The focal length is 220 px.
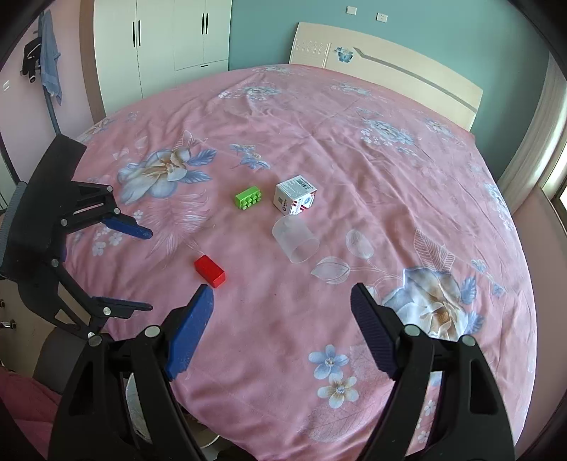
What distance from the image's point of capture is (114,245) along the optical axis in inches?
10.96

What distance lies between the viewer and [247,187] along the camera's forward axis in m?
0.399

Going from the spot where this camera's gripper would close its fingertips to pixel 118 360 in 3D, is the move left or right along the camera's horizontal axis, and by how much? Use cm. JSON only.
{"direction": "left", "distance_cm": 6.6}

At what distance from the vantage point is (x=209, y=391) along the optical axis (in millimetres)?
190

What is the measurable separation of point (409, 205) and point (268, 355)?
409 mm

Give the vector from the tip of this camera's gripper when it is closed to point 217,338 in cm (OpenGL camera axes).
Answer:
(-7.5, -8.7, -9.5)

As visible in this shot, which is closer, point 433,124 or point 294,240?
point 294,240

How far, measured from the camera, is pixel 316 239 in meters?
0.336

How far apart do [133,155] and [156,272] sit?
0.389m

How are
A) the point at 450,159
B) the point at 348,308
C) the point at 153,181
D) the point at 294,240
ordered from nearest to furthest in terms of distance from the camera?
1. the point at 348,308
2. the point at 294,240
3. the point at 153,181
4. the point at 450,159

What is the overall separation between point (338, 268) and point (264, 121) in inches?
19.43

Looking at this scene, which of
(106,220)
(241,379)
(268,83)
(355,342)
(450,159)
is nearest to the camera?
(106,220)

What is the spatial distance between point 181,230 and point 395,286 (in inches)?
13.38

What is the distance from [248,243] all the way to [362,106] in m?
0.961

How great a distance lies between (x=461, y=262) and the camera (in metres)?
0.322

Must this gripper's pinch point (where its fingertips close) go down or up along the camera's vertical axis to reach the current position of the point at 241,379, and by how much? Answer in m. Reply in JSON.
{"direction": "down", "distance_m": 0.126}

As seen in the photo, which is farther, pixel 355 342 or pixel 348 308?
pixel 348 308

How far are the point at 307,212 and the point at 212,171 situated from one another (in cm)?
21.0

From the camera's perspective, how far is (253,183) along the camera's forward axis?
405mm

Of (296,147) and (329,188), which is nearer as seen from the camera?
(329,188)

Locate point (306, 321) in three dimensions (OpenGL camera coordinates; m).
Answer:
(0.030, -0.108, -0.248)

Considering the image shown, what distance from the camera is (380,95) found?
116.9cm

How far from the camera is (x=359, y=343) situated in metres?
0.232

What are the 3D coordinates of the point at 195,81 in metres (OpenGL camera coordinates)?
(-0.489, 0.863, -0.948)

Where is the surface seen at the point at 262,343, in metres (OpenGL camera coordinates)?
(-0.021, -0.127, -0.226)

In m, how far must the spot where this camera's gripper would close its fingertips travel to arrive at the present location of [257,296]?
0.147

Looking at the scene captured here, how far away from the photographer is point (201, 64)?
171.0cm
